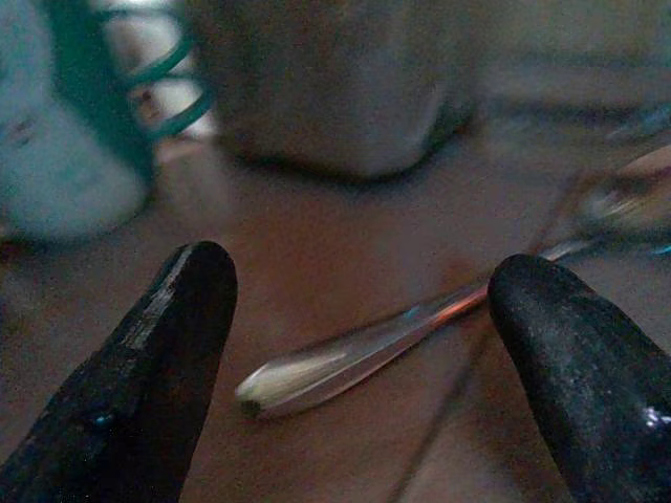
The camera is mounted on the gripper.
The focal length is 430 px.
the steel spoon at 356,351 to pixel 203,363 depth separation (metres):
0.05
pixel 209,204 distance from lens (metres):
0.22
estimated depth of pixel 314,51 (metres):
0.17
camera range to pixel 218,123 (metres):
0.22
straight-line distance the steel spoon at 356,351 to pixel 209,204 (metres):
0.13
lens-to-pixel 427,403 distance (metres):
0.12
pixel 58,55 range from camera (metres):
0.15
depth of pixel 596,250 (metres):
0.15
